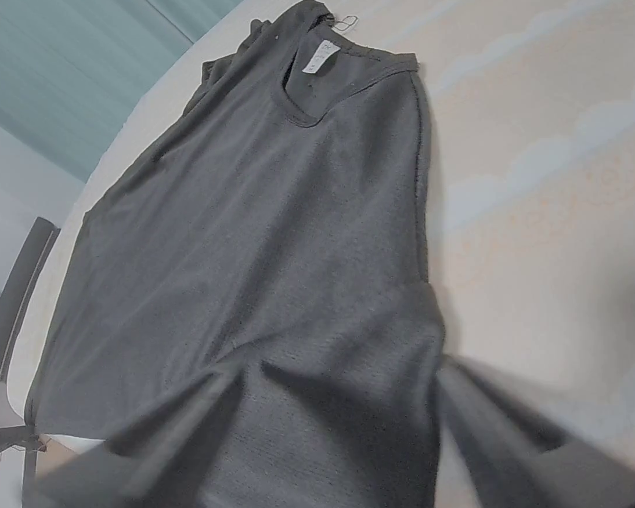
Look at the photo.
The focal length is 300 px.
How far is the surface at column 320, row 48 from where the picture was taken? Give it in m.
0.206m.
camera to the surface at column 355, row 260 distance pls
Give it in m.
0.113m.
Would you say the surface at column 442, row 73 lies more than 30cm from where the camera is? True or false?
False.
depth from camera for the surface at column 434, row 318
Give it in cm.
9.5cm.
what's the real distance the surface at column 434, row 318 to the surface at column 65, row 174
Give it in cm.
295.1cm.
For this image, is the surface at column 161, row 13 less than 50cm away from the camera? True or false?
False.
